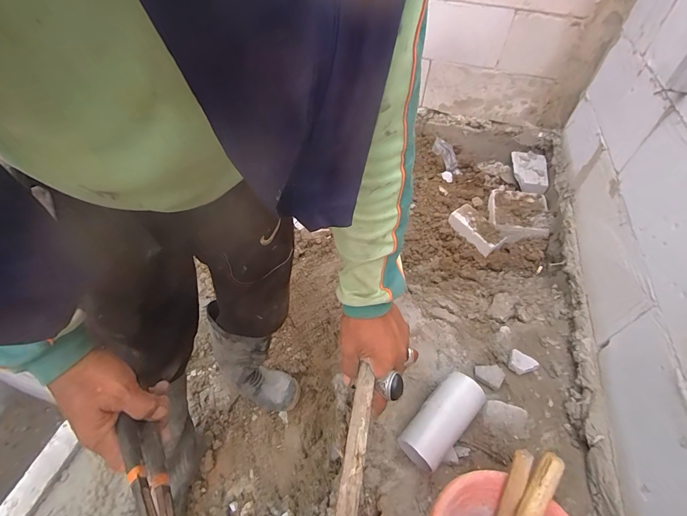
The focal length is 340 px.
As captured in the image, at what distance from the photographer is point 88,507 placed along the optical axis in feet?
2.72

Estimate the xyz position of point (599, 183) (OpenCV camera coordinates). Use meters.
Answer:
(0.746, -0.218, 0.997)

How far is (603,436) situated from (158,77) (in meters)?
0.93

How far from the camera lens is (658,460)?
0.57 m

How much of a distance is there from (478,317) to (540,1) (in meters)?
1.09

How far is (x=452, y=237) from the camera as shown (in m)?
1.25

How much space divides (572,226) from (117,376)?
1.21 metres

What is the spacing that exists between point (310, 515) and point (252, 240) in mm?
546

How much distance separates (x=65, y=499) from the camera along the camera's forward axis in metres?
0.83

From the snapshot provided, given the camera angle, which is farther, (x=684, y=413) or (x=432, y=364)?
(x=432, y=364)

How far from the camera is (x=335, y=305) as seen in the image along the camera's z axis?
3.276 ft

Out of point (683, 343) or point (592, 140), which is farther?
point (592, 140)

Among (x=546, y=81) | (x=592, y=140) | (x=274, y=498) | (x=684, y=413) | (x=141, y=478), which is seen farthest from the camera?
(x=546, y=81)

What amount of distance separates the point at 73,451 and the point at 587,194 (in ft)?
5.32

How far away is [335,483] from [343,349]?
16.38 inches

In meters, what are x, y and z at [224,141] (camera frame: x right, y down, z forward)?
(-0.072, -0.070, 0.205)

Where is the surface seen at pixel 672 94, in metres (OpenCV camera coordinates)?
(0.745, -0.369, 0.774)

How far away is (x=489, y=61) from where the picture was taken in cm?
132.7

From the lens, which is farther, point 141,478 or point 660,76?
point 660,76

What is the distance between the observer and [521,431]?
0.75 m

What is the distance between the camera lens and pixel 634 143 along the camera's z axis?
0.87 metres

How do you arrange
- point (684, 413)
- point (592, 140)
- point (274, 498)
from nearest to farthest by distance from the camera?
point (684, 413) → point (274, 498) → point (592, 140)

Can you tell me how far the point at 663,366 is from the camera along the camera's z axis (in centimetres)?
61.1
